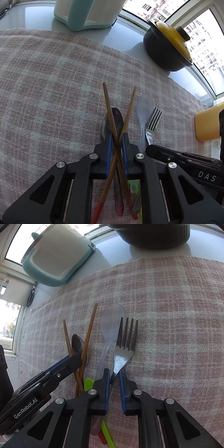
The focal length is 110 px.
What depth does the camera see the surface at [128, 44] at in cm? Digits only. 21.9
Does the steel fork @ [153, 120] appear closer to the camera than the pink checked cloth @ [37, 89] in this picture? No.
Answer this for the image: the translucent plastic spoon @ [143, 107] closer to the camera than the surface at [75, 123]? No.
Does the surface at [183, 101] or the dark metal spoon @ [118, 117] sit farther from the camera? surface at [183, 101]
